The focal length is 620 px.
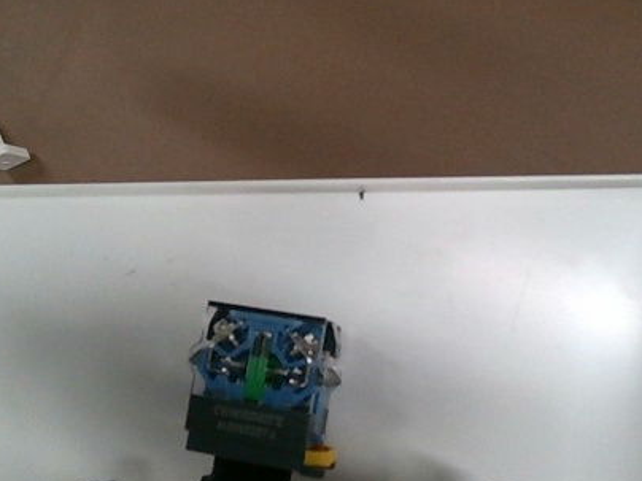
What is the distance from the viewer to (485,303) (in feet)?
0.596

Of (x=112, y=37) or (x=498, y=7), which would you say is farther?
(x=112, y=37)

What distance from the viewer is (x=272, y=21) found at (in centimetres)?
42.9

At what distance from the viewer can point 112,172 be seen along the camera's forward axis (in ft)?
1.435

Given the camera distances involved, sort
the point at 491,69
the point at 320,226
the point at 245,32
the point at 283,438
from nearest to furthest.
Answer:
the point at 283,438
the point at 320,226
the point at 491,69
the point at 245,32

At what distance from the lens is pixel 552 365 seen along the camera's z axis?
0.579ft

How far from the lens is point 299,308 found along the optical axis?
193mm

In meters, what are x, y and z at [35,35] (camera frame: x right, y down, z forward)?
(-0.207, -0.149, 0.462)

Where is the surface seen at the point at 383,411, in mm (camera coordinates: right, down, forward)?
(19, 52, 183)

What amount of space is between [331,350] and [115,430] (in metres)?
0.080

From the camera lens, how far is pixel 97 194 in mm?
212

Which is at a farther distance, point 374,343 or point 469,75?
point 469,75

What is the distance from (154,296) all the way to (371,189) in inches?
3.13

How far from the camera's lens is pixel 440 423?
0.180 meters

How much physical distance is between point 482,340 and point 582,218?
0.046 metres

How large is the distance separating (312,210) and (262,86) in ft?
0.823

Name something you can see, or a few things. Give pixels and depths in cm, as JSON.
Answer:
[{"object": "drawer", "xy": [596, 370], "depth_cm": 17.4}, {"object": "yellow button", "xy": [256, 448], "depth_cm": 16.9}]

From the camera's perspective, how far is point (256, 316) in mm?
183
